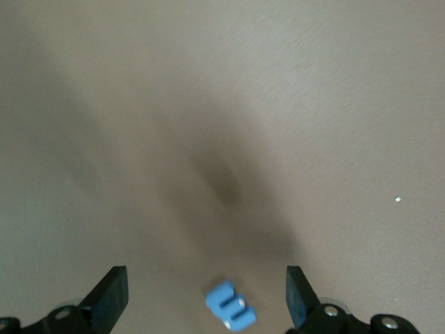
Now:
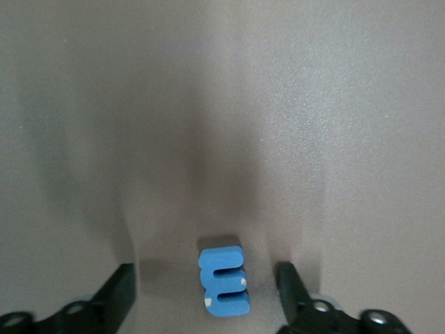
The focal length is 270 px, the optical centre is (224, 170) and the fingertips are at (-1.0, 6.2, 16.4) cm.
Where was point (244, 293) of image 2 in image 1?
[249, 308]
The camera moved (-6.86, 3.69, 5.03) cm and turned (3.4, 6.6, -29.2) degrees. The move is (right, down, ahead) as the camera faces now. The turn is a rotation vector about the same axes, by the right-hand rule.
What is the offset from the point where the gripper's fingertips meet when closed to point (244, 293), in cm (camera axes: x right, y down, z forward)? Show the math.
Match in image 1: (249, 308)
Lens distortion: small
With the camera's turn undone = (249, 308) rotated by (-3.4, -6.6, 29.2) degrees = (142, 316)
Disparity in x = 142 − 244 = -102 px
Pixels from centre = 142 − 224 = -82 px
Depth = (focal length × move right − pixels from centre × move ahead) ÷ disparity = (270 × (-6.86) − (-82) × 5.03) ÷ (-102) = (-1852.2 − (-412.46)) ÷ (-102) = -1439.74 ÷ (-102) = 14.1 cm
Right of the camera = (x − centre x) × depth ÷ focal length = (244 − 224) × 14.1 ÷ 270 = 1.0 cm
Down from the camera = (y − centre y) × depth ÷ focal length = (293 − 170) × 14.1 ÷ 270 = 6.4 cm
Offset = (right, down, depth) − fingertips = (1.0, 6.4, 14.1) − (-1.0, 6.2, 16.4) = (2.0, 0.2, -2.3) cm
If I closed now, would that point be between the fingertips? maybe
